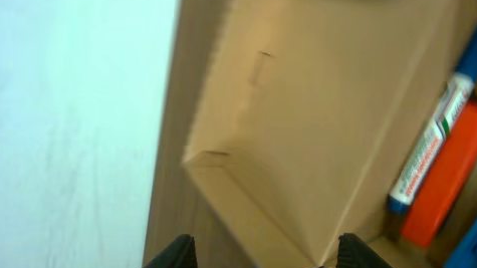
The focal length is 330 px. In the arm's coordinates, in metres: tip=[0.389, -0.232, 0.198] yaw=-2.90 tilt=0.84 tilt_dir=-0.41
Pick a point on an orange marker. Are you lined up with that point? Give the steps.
Orange marker: at (476, 122)
Where the gripper would land, going straight down: (431, 188)
Error right in the image ≈ 0.026 m
Error up in the image ≈ 0.045 m
Image right, in the arm's axes = (cos(yaw), sin(yaw)) = (cos(-2.90), sin(-2.90)) = (-0.971, -0.239)
Image up, in the arm's axes = (-sin(yaw), cos(yaw)) = (0.239, -0.971)
Move = error right × image right + error up × image up = 0.026 × (-0.971, -0.239) + 0.045 × (0.239, -0.971) = (-0.014, -0.050) m
Goal = tip + move = (0.389, -0.232) + (-0.014, -0.050) = (0.375, -0.282) m
Length of the move = √((-0.014)² + (-0.050)²) = 0.052 m
Lined up (within 0.02 m)? 0.052 ≥ 0.02, so no
